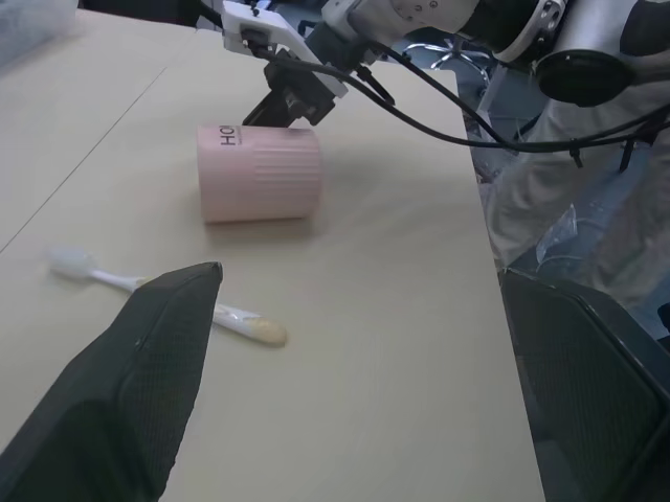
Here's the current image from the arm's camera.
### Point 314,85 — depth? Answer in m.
0.350 m.

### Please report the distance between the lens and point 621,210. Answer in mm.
986 mm.

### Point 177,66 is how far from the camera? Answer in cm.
57.2 cm.

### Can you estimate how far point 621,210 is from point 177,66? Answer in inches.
40.0 in.

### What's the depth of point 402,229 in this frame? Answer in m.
0.385 m.

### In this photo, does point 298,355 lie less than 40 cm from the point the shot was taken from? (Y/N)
Y.

